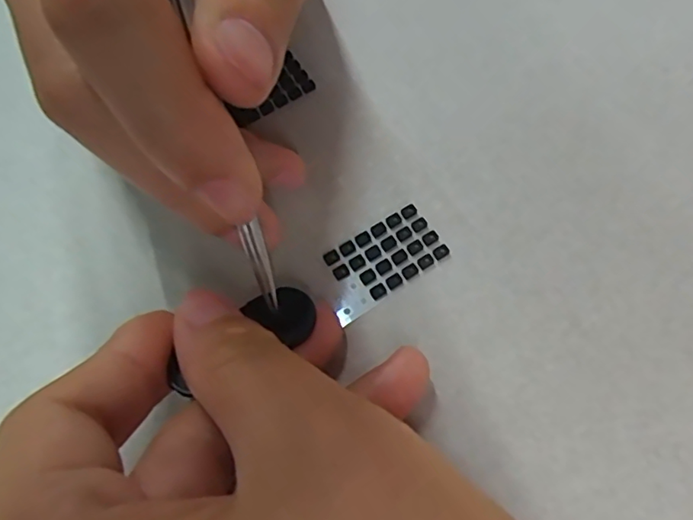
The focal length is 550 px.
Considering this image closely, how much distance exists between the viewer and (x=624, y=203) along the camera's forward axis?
13.2 centimetres

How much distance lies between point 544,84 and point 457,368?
85mm

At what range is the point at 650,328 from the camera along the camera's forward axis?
0.391 ft

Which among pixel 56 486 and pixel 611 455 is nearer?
pixel 56 486

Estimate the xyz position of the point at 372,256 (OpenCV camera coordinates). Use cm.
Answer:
(0.6, -0.1, 13.3)

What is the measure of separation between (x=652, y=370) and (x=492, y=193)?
0.055m

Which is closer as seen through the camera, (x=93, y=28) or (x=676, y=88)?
(x=93, y=28)

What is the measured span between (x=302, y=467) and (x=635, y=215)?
103 millimetres

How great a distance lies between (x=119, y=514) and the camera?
2.72 inches

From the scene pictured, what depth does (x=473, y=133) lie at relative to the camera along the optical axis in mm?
146

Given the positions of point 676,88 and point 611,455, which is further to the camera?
point 676,88

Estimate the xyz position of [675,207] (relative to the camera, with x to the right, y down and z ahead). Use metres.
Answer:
(0.080, -0.013, 0.130)

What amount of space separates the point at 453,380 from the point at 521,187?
0.053m

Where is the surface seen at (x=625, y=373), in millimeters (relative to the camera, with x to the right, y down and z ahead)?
(60, 24, 115)

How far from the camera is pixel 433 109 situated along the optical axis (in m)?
0.150

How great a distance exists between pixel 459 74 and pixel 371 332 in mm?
79

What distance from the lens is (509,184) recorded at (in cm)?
13.8

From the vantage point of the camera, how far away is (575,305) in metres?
0.123

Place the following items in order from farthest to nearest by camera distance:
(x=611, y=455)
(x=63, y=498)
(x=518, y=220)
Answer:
1. (x=518, y=220)
2. (x=611, y=455)
3. (x=63, y=498)

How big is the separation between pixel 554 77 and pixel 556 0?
0.030 m

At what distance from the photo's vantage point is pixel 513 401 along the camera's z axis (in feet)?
0.381

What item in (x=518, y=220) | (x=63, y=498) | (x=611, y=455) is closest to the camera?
(x=63, y=498)

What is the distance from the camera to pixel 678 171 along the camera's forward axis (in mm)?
134
